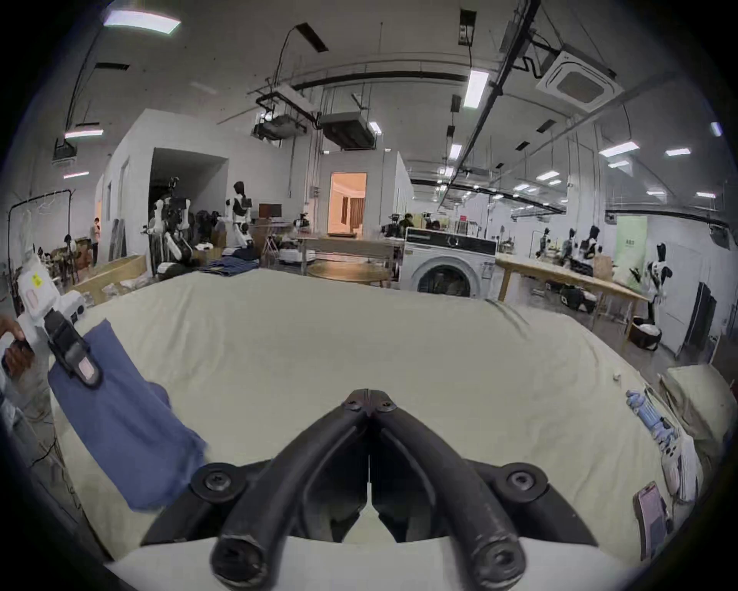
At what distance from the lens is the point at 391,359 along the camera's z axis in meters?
0.45

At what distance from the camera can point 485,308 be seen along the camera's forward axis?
79.0cm

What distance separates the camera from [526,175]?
608.9cm

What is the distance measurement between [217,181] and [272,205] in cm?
157.9

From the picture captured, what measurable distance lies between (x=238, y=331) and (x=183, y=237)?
298.5cm

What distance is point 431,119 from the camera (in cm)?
601.8

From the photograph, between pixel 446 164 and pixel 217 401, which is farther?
pixel 446 164

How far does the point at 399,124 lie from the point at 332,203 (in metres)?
4.33

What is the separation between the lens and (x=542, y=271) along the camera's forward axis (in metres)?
1.11

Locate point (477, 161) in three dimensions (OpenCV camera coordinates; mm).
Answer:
(4357, -5365, 7014)

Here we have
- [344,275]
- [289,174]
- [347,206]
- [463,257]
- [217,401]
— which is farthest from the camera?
[347,206]

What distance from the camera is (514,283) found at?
429.8 centimetres

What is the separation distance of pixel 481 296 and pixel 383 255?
0.74m

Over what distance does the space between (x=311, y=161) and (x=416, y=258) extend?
5.84 meters

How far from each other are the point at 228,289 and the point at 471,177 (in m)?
8.93

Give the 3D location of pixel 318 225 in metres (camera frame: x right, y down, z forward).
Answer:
(-1.562, -2.175, 6.472)

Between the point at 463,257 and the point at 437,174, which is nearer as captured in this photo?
the point at 463,257

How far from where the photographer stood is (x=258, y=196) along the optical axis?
480.3 centimetres

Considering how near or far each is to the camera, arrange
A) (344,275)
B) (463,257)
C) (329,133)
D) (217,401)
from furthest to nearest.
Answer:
(329,133) → (344,275) → (463,257) → (217,401)

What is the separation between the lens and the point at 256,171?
453.9 centimetres

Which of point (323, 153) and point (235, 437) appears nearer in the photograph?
point (235, 437)

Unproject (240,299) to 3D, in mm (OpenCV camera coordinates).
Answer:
(-446, 12, 675)

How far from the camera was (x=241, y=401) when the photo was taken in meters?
0.28
